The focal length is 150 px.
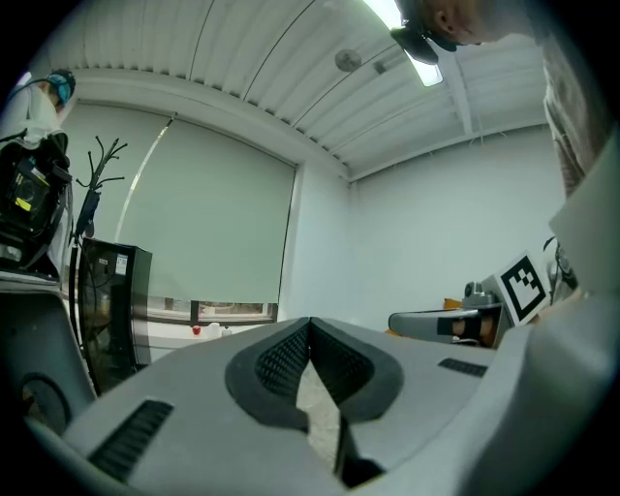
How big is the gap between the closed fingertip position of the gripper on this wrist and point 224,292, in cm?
150.9

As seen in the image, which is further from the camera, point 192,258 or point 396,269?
point 396,269

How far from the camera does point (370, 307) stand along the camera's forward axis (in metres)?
1.87

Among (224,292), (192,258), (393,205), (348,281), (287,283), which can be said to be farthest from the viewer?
(348,281)

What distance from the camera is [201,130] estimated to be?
3.750 ft

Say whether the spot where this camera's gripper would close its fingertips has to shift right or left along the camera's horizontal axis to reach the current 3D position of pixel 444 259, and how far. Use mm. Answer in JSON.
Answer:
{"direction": "right", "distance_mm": 1491}

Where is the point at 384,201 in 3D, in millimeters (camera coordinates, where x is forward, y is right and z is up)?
(1953, 1084, 697)

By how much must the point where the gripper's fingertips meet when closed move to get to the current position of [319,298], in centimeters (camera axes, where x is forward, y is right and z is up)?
(167.5, 10.8, -58.5)

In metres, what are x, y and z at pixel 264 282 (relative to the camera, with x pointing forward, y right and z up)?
(1.572, -0.504, -0.380)

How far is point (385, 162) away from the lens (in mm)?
1814

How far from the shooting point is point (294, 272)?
157.9cm

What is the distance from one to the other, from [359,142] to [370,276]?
191.2 cm

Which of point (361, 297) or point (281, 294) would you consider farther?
point (361, 297)

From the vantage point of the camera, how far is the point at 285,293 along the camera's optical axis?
1.61 m

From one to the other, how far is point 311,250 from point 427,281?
56.33 inches

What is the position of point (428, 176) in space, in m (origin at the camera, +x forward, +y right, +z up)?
(1.486, 1.549, 0.939)

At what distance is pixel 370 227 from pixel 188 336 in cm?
248.9

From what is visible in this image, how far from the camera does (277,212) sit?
5.675 ft

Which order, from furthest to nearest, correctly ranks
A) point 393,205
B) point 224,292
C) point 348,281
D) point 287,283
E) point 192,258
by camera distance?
point 348,281, point 393,205, point 287,283, point 224,292, point 192,258

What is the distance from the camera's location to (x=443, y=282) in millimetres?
1266

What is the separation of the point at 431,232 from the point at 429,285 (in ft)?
2.01

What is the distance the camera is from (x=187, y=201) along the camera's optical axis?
111.2cm

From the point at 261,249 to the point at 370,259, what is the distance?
1.48 meters

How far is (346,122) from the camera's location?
1469 mm

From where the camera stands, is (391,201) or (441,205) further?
(391,201)

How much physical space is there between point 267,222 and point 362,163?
5.874ft

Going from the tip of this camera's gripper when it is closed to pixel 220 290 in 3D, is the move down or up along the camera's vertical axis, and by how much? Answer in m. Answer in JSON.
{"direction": "down", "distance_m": 0.355}
